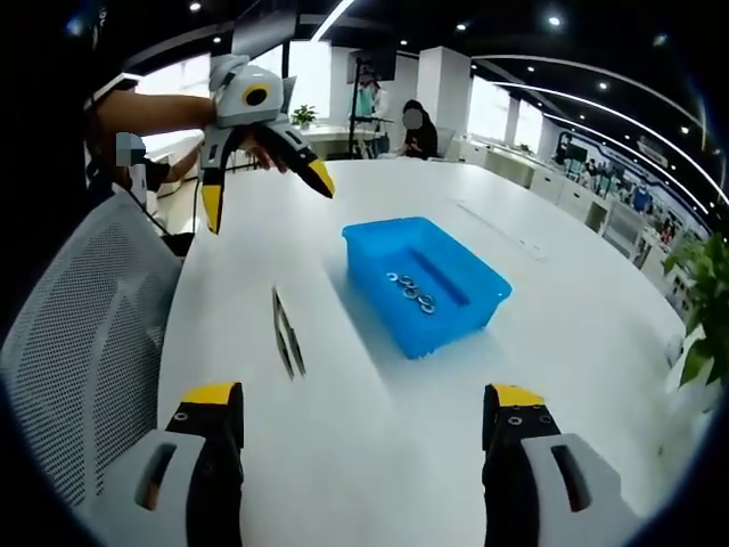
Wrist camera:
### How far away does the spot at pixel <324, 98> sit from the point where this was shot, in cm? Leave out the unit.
307.2

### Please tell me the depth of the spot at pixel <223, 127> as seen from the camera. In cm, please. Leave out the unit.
18.9

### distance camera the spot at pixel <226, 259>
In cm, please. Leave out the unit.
30.6

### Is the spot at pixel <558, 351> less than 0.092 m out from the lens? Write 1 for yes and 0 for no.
0

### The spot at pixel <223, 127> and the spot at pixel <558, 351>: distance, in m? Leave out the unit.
0.456

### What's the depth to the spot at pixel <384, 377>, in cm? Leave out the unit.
18.9

